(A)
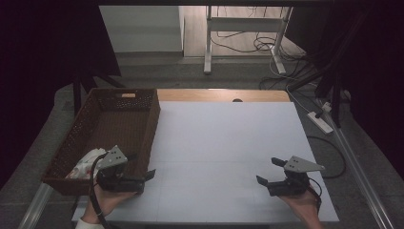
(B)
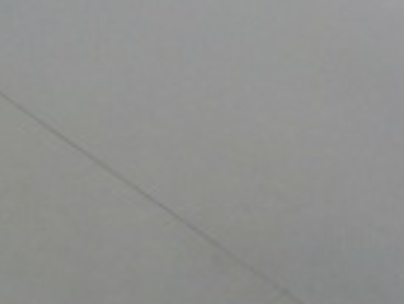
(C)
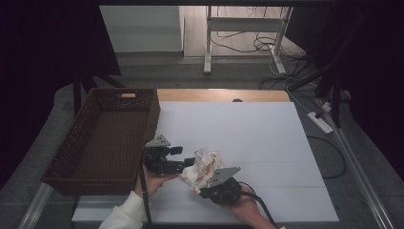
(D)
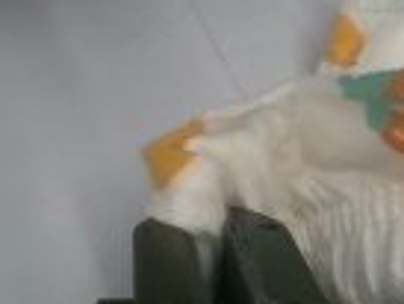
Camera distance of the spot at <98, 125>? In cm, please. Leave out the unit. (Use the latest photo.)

16.3

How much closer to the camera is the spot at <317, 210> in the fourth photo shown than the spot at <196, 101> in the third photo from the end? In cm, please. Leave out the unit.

17.8

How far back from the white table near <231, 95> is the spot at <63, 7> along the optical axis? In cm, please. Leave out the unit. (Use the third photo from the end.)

5.4

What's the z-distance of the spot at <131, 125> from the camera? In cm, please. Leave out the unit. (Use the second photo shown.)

26.6

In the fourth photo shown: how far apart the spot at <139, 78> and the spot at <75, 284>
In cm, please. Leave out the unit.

6.1

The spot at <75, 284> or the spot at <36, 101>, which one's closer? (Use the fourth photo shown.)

spot at <75, 284>

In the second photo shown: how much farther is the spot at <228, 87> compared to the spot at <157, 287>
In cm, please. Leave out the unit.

8.4

